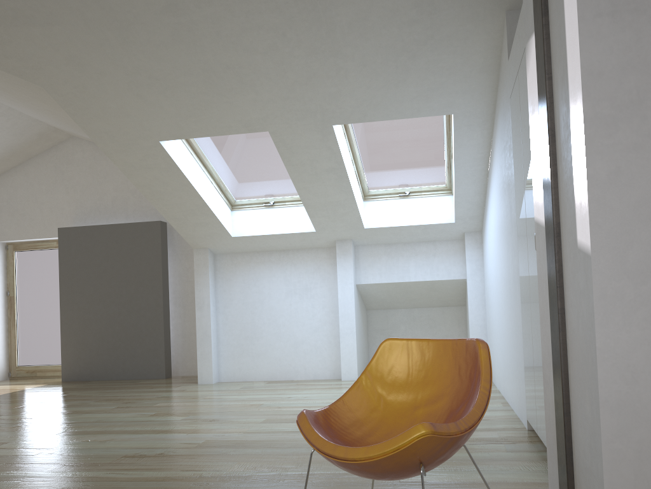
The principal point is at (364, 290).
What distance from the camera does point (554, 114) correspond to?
165 centimetres

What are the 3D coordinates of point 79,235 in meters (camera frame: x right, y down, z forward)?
(-4.15, -0.82, 8.21)

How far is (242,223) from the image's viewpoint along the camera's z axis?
271 inches

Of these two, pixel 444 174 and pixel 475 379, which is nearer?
pixel 475 379

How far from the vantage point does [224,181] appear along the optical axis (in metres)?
6.49

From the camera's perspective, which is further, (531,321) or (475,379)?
(531,321)

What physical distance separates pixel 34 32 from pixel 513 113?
137 inches

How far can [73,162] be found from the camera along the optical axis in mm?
8601

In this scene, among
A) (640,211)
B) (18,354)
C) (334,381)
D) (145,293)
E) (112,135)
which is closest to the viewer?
(640,211)

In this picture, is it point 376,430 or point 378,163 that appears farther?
point 378,163

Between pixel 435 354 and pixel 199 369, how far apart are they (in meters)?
5.36

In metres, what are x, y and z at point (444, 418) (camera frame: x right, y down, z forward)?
(0.31, 0.50, 2.23)

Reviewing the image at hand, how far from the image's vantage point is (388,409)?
7.80ft

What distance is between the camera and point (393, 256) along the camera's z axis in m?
6.99

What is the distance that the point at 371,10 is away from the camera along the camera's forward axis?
388cm

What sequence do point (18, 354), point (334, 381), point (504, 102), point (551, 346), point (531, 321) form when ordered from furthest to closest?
point (18, 354)
point (334, 381)
point (504, 102)
point (531, 321)
point (551, 346)

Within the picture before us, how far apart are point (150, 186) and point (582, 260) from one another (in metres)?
5.38

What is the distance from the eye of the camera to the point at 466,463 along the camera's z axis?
10.0 feet

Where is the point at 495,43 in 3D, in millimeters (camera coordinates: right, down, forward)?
(957, -1808, 4123)

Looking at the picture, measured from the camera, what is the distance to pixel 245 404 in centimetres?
537

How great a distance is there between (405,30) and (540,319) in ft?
9.14

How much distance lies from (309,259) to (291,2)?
3.67 meters

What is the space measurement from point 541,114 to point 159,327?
720cm
